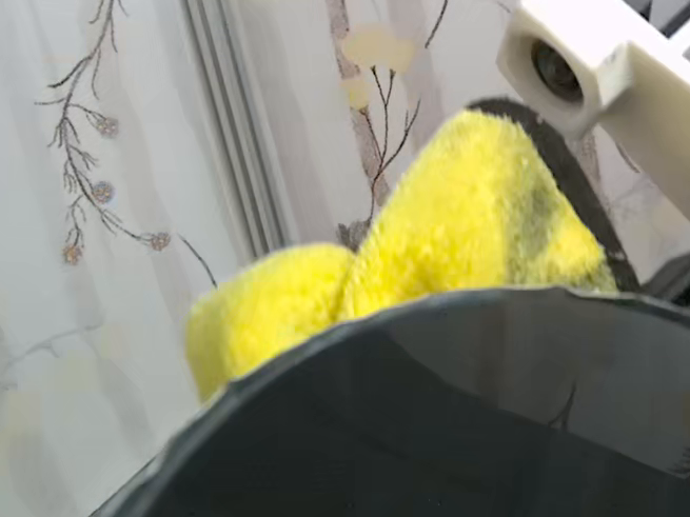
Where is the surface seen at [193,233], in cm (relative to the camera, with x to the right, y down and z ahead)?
(-16.3, -3.4, 89.5)

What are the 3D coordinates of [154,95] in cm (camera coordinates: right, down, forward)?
(-20.2, -17.5, 85.0)

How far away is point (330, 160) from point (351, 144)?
0.120 ft

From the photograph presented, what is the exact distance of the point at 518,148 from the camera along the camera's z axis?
0.14 meters

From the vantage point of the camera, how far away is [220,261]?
928 mm

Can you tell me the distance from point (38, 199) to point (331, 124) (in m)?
0.30

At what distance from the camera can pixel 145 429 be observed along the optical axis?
0.84 meters

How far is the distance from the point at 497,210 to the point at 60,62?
0.72 m

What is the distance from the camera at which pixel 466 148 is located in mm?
139

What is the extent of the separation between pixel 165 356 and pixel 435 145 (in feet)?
2.49

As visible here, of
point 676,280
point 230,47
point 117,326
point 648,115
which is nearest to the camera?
point 676,280

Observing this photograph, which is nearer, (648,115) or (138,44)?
(648,115)

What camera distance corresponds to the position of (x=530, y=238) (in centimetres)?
13.8

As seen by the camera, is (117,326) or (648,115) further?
(117,326)

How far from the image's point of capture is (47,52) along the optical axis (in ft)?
2.47

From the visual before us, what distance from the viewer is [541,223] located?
5.54 inches

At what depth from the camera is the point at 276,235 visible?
95.5 centimetres

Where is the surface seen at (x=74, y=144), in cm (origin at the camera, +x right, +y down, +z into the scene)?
(-25.4, -11.1, 77.7)

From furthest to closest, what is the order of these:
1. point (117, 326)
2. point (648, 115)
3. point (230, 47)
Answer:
point (230, 47) → point (117, 326) → point (648, 115)

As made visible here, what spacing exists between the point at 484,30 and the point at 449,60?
0.05 metres

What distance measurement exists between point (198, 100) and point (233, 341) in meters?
0.80

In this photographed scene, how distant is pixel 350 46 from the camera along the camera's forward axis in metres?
0.82
